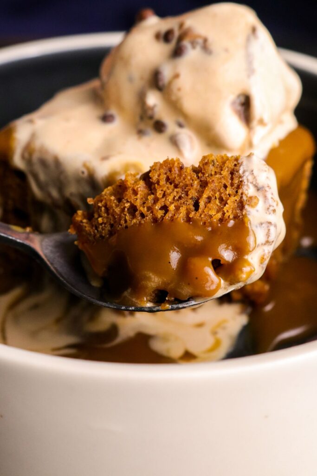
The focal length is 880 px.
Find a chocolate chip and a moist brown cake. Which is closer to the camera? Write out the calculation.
Chocolate chip: pixel (242, 107), depth ≈ 25.9 cm
Moist brown cake: pixel (166, 197), depth ≈ 21.3 cm
Comparison: 21.3 < 25.9
Closer: moist brown cake
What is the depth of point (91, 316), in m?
0.254
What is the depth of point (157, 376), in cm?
18.6
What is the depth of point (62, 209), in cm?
25.9
